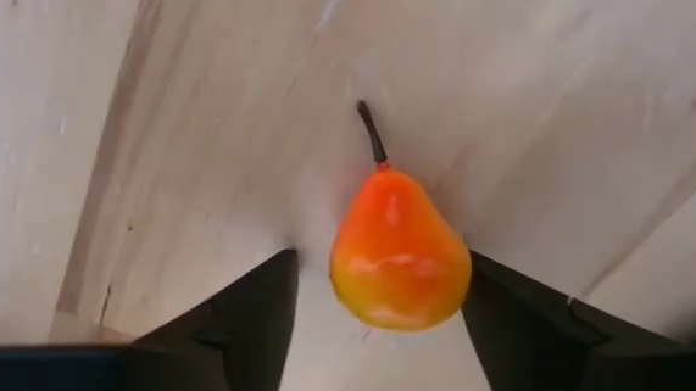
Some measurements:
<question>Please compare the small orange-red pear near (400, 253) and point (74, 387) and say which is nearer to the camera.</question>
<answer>point (74, 387)</answer>
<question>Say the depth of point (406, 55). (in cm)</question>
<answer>8.6 cm</answer>
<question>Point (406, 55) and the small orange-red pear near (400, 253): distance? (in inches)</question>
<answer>1.7 in</answer>
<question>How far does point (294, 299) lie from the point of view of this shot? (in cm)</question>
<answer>10.1 cm</answer>
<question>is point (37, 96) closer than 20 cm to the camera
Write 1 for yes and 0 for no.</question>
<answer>1</answer>
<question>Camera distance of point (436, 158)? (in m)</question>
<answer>0.096 m</answer>
